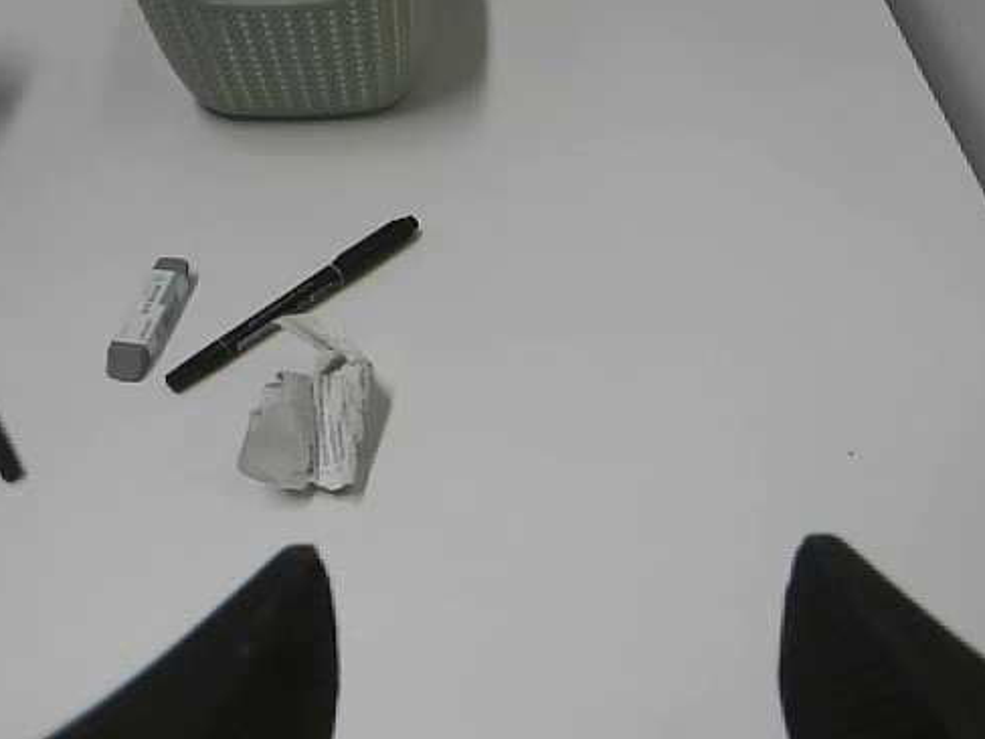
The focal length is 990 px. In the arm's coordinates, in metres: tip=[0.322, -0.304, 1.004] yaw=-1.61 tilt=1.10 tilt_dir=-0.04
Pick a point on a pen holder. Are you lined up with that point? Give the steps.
Pen holder: pixel (263, 37)
Going straight down, the gripper lands: below the image
Error right in the image ~ -0.137 m
Error up in the image ~ 0.386 m
Image right, in the arm's axes = (cos(yaw), sin(yaw)) = (cos(-1.61), sin(-1.61)) = (-0.039, -0.999)
Image up, in the arm's axes = (-sin(yaw), cos(yaw)) = (0.999, -0.039)
Move = error right * image right + error up * image up = -0.137 * (-0.039, -0.999) + 0.386 * (0.999, -0.039) = (0.391, 0.122) m
Goal = tip + move = (0.322, -0.304) + (0.391, 0.122) = (0.713, -0.182) m
Distance to move = sqrt(0.391**2 + 0.122**2) = 0.410 m
Lined up (within 0.02 m)? 0.410 >= 0.02, so no
